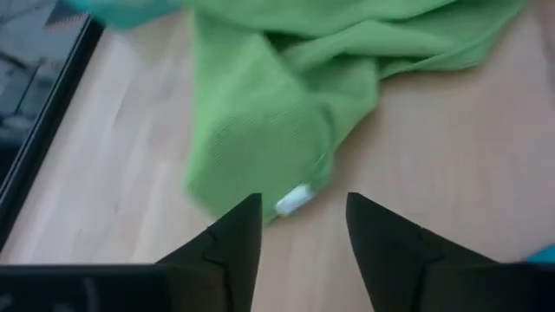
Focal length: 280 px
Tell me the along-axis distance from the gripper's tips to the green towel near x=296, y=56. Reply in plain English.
The green towel is 11.9 centimetres ahead.
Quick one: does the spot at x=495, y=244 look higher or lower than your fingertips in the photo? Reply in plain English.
In the photo, the spot at x=495, y=244 appears lower than the fingertips.
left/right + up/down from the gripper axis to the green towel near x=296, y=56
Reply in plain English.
You'd move 0.1 centimetres right and 5.5 centimetres up.
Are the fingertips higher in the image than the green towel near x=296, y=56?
No.
